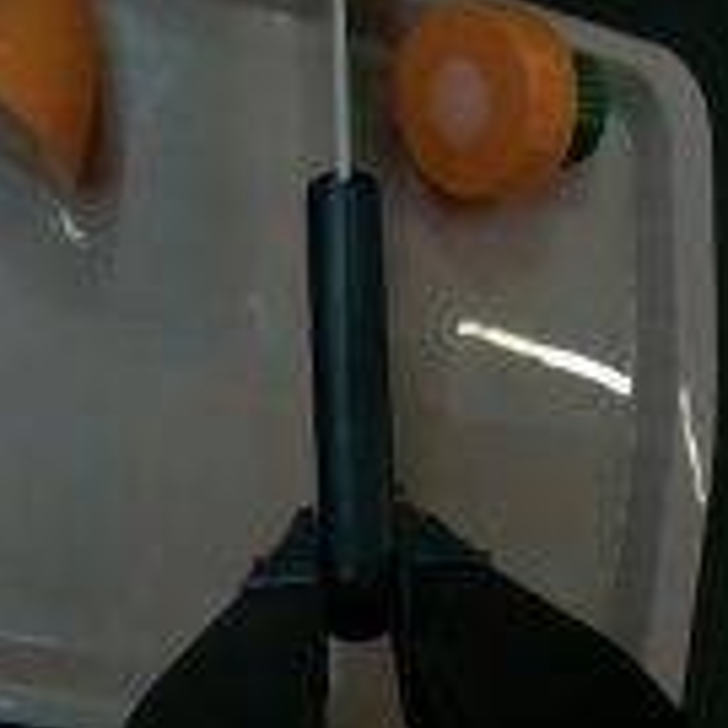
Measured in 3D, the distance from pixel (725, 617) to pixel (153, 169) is 7.0 inches.
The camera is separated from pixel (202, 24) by 8.4 inches.
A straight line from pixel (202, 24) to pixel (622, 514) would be 5.8 inches long.
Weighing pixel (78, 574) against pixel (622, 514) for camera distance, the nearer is pixel (78, 574).
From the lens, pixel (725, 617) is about 9.2 inches away.
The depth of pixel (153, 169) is 8.2 inches.
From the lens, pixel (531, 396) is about 8.9 inches away.
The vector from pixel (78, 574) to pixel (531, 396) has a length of 4.7 inches.
